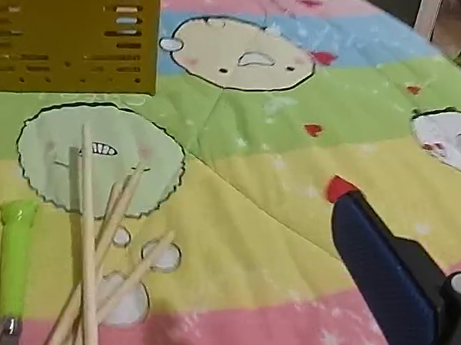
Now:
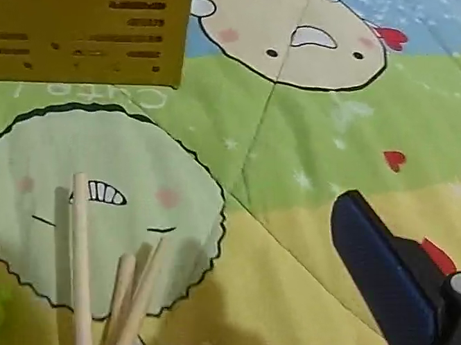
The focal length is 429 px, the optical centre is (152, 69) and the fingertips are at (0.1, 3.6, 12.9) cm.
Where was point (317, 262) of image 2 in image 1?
[249, 187]
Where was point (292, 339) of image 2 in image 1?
[235, 234]
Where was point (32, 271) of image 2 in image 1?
[53, 192]
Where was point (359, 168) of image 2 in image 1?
[285, 135]
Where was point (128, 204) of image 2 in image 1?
[119, 155]
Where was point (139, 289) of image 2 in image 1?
[125, 202]
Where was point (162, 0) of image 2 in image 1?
[139, 30]
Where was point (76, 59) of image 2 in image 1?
[82, 75]
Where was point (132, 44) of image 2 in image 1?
[120, 62]
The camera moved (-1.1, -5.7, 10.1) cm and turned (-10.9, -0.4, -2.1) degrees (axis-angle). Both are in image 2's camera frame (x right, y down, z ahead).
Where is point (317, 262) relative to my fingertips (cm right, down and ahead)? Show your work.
Same point in image 1: (249, 187)
Lens distortion: too large to triangulate
Depth ≈ 16.4 cm
Right of the camera ≈ 7.2 cm
Down from the camera ≈ 8.5 cm
Offset = (right, down, depth) − fingertips = (7.2, 8.5, 16.4) − (0.1, 3.6, 12.9) = (7.1, 4.9, 3.5) cm
Would the fingertips close on that exact spot? no
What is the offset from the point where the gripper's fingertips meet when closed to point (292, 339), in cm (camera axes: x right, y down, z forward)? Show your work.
Same point in image 1: (235, 234)
Lens distortion: too large to triangulate
Depth ≈ 13.8 cm
Right of the camera ≈ 5.5 cm
Down from the camera ≈ 10.7 cm
Offset = (right, down, depth) − fingertips = (5.5, 10.7, 13.8) − (0.1, 3.6, 12.9) = (5.4, 7.1, 0.9) cm
Would the fingertips close on that exact spot? no
